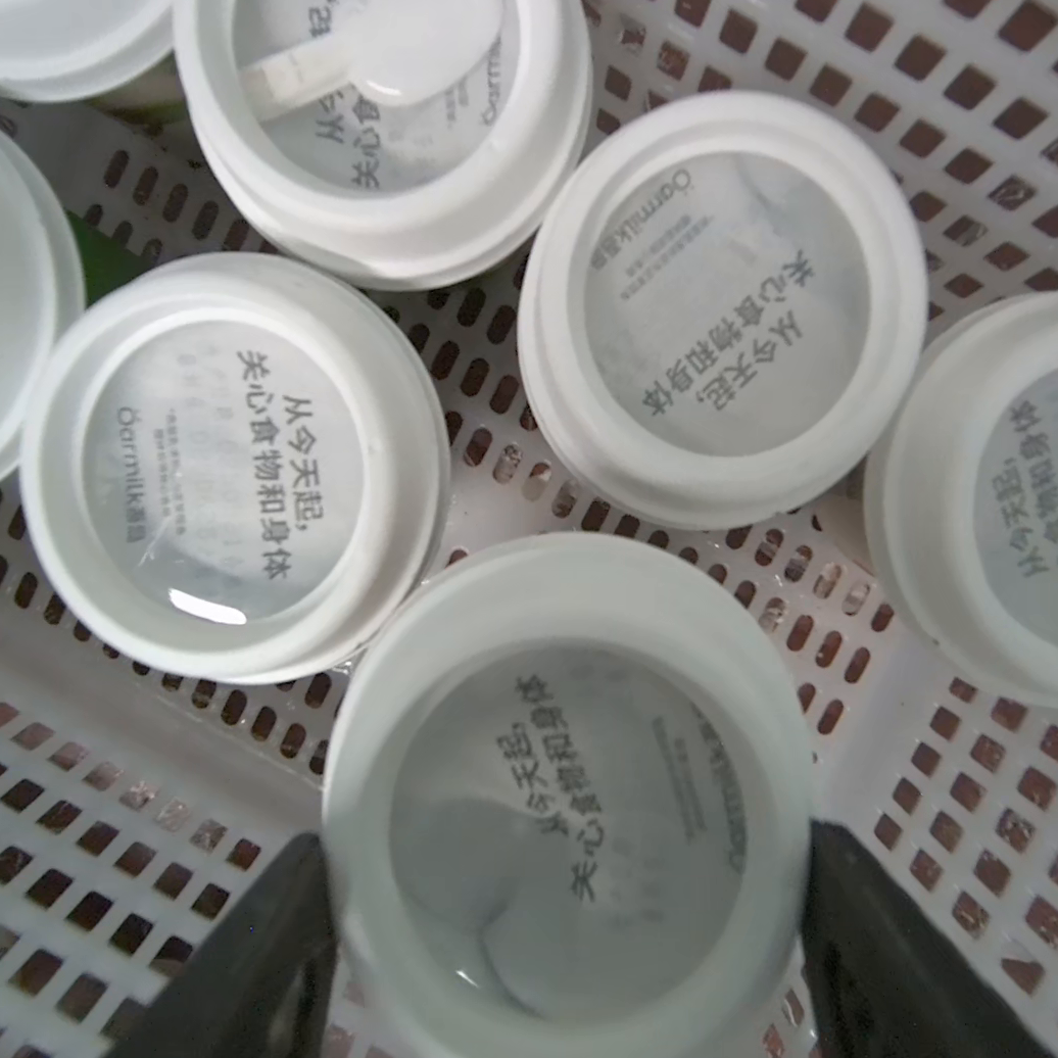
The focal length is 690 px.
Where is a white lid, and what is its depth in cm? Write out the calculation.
Pixel: (725, 275)
Endpoints: (546, 218), (899, 401)
Size in pixels = sqrt((899 - 546)**2 + (401 - 218)**2) = 398 px
True size ~ 6.6 cm
Distance from the camera = focal length * true size / size in pixels = 690 * 6.6 / 398 = 11.4 cm
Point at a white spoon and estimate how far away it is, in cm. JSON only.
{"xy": [419, 14], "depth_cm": 11.9}
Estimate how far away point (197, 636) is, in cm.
11.8
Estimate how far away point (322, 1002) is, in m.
0.085
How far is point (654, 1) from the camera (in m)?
0.139
